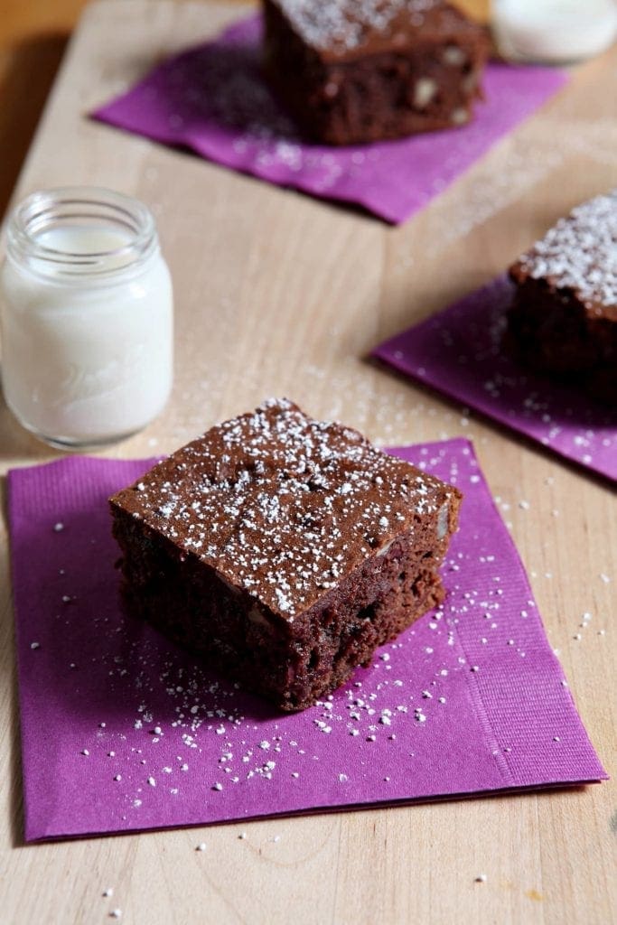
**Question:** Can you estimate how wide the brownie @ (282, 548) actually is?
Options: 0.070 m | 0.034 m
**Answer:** 0.070 m

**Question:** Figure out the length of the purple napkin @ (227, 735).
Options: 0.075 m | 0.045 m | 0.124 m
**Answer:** 0.124 m

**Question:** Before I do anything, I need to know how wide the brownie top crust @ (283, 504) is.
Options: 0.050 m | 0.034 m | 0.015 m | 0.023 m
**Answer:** 0.050 m

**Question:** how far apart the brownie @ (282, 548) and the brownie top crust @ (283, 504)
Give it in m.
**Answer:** 0.015 m

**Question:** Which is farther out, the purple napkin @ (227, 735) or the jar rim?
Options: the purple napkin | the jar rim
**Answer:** the jar rim

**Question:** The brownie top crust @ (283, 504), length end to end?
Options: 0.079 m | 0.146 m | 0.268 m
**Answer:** 0.079 m

